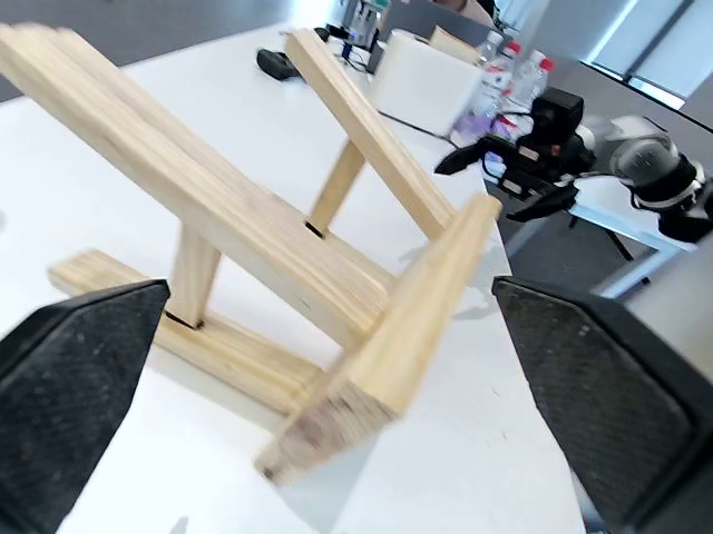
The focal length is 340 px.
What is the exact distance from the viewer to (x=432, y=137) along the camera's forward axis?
79.4 centimetres

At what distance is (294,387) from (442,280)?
0.130 meters

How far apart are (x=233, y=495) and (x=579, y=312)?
0.688ft

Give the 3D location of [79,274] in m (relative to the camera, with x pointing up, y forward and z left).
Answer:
(0.003, 0.247, 0.197)

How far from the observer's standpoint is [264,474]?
0.206m

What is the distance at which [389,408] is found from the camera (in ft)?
0.359

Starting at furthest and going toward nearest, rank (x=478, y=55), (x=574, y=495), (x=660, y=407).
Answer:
(x=478, y=55), (x=574, y=495), (x=660, y=407)

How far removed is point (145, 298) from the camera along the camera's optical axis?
9.7cm

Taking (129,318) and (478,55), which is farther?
(478,55)

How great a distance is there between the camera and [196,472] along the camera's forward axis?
0.653 ft

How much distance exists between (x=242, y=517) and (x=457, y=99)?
0.829m

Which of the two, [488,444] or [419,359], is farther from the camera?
[488,444]

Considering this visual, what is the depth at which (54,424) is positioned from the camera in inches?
2.63

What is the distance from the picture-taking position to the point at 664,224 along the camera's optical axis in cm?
44.7

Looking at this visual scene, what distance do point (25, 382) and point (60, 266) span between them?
24.1 cm

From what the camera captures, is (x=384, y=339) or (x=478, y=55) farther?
(x=478, y=55)

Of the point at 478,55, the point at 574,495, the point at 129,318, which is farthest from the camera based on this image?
the point at 478,55

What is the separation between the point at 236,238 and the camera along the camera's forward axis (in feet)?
0.504

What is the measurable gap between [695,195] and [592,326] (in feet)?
1.710

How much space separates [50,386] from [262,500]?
0.174m

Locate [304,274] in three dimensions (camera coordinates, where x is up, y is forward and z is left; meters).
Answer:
(0.002, 0.158, 0.022)

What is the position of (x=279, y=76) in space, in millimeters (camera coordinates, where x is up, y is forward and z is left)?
(419, 701, 148)

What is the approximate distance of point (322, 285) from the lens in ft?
0.525
